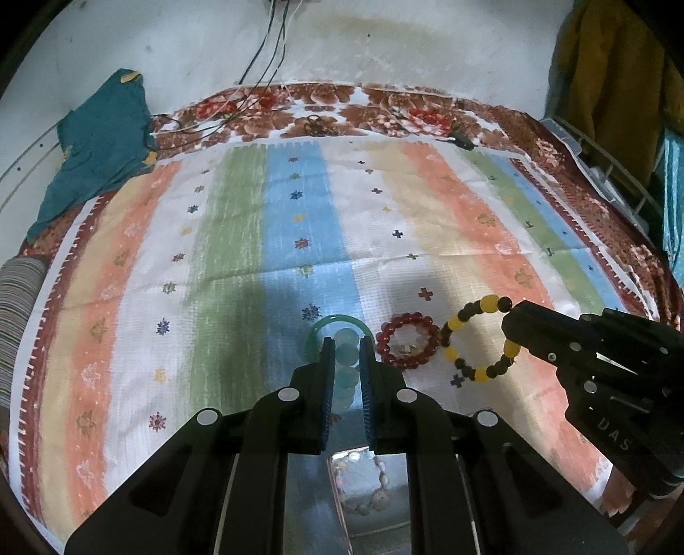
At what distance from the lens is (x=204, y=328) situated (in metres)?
0.270

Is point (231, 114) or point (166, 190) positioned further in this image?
point (231, 114)

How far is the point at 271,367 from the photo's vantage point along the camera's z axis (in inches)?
10.09

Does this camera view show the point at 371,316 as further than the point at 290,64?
No

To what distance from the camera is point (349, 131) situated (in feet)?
2.023

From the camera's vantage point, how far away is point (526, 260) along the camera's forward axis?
1.266 feet

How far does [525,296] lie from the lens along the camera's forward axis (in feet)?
1.111

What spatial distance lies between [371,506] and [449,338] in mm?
201

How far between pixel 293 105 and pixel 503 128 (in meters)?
0.761

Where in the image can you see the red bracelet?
[408, 341]

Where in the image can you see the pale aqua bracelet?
(345, 361)

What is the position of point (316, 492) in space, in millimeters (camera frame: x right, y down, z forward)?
(-28, 192, 181)

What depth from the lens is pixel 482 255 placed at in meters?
0.377

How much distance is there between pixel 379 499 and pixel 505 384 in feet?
0.630

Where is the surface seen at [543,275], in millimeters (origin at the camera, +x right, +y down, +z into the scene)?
(350, -11, 371)

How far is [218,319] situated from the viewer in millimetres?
281

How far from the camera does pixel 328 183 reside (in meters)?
0.457

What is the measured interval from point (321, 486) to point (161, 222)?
0.459 metres

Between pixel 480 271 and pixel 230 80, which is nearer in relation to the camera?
pixel 480 271
